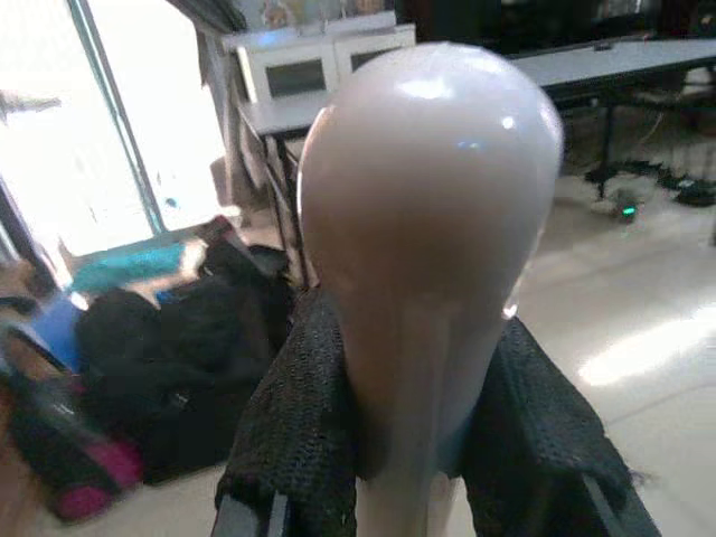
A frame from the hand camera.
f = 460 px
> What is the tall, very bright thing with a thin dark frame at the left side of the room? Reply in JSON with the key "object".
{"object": "window or glass door"}
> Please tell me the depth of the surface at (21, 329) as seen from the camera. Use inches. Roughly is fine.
approx. 37 inches
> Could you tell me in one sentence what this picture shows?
A glossy, pale, round-ended object stands up close to the camera between two dark, textured gripper fingers, in a room with bags on the floor, a bright window and tables behind.
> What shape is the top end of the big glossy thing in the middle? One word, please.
Rounded
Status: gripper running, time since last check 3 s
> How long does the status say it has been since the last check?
3 seconds
